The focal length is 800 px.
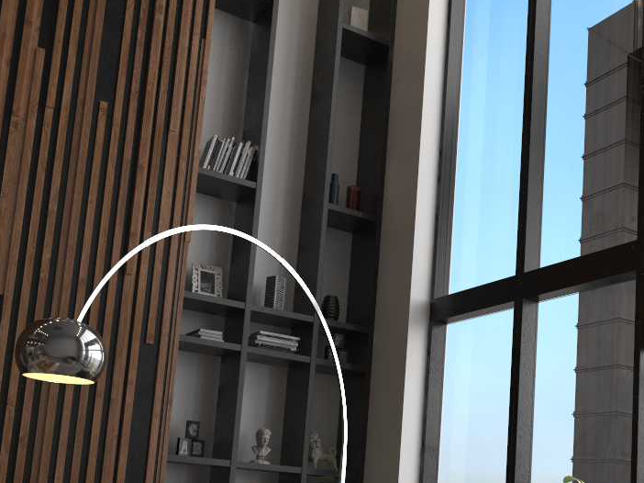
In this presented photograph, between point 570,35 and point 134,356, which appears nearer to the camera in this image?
point 134,356

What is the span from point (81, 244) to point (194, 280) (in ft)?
2.88

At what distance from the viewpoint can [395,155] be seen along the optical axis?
5947mm

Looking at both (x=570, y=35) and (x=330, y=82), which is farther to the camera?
(x=330, y=82)

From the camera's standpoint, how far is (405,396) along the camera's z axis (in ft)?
16.9

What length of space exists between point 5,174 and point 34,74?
60 cm

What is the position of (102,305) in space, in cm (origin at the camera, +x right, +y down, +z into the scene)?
(-126, 36, 461)

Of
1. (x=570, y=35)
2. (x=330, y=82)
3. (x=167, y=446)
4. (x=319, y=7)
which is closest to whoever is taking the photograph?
(x=167, y=446)

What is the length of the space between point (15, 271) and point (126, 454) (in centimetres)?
118

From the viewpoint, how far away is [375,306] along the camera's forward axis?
225 inches

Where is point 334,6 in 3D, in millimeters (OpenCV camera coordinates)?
(89, -1662, 6230)

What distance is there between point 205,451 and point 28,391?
4.45ft

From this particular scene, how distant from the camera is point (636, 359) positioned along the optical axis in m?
3.82

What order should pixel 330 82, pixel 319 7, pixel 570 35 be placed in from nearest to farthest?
pixel 570 35
pixel 330 82
pixel 319 7

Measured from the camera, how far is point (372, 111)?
6312 mm

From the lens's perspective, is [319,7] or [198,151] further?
[319,7]

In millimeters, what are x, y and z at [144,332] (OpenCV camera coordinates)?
(-1043, 533, 4696)

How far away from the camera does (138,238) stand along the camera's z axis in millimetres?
4809

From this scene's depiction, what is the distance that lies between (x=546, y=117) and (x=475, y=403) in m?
1.77

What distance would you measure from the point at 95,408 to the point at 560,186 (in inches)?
116

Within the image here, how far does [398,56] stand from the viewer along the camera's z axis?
20.5 ft

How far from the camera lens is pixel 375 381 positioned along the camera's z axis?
5.49 meters

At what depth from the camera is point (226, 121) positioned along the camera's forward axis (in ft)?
19.2
